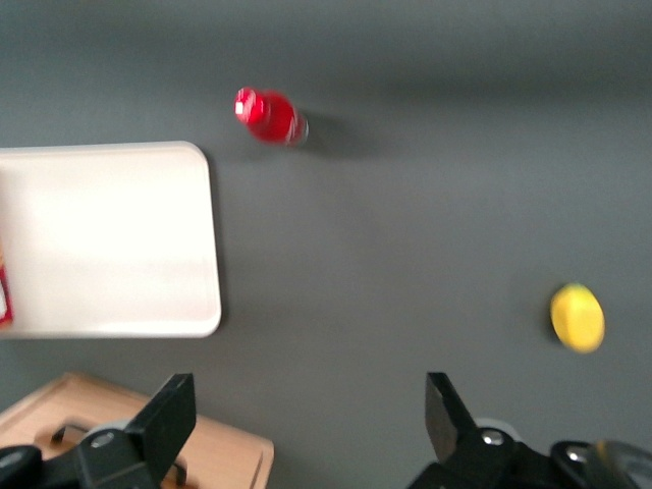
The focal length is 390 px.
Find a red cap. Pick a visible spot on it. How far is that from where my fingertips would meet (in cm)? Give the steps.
Where the fingertips would meet: at (305, 380), depth ≈ 15.5 cm
Red cap: at (250, 107), depth ≈ 33.4 cm
Forward = object depth - fingertip depth = 33.4 - 15.5 = 17.9 cm
Right of the fingertips ≈ -5.9 cm
Down from the fingertips ≈ -17.1 cm
Straight-line distance = √(forward² + right² + down²) = √(17.9² + (-5.9)² + (-17.1)²) = 25.4 cm
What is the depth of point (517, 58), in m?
0.469
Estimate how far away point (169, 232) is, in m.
0.532
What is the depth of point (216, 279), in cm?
53.8
